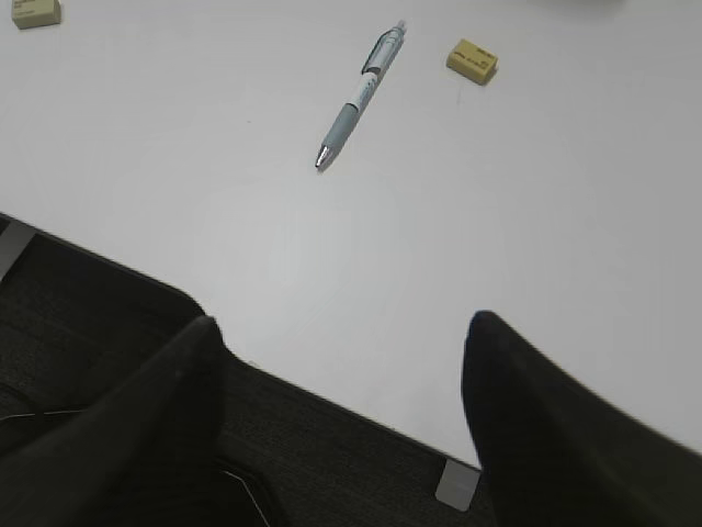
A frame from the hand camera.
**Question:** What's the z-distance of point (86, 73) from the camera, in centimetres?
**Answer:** Depth: 39.4 cm.

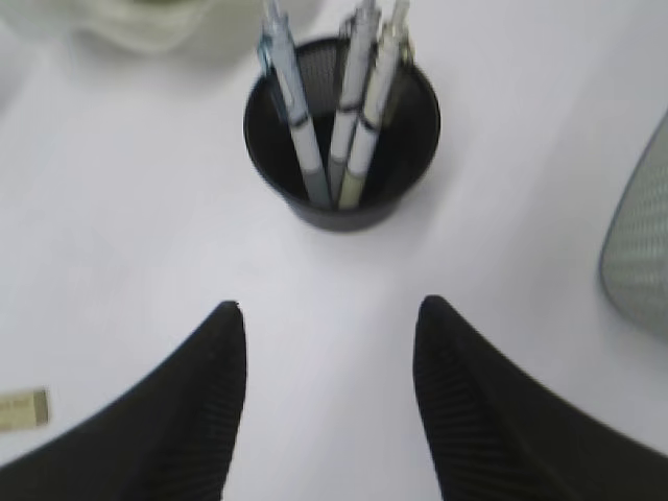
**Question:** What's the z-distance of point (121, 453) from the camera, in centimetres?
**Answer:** Depth: 6.4 cm.

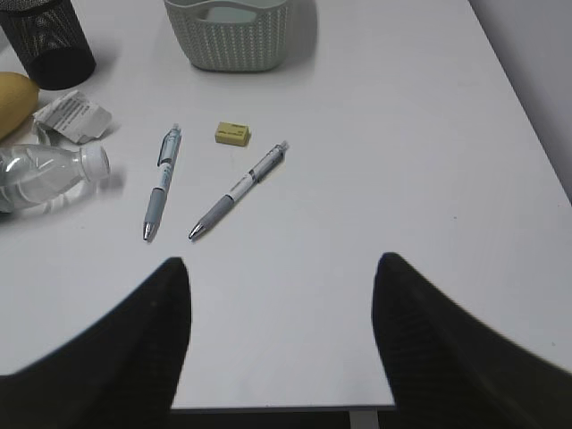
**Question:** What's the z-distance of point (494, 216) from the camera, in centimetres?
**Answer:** Depth: 40.5 cm.

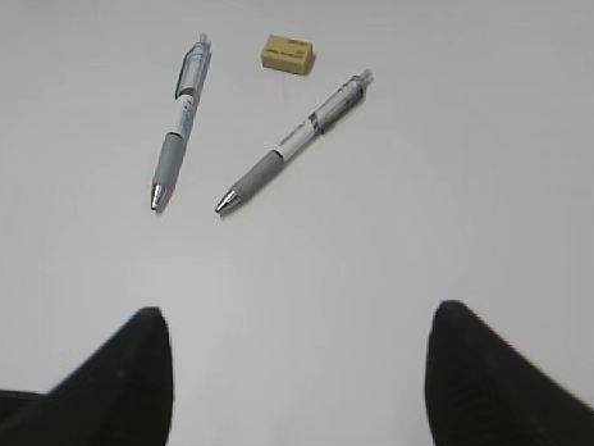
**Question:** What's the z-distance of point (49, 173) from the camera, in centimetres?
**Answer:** Depth: 40.5 cm.

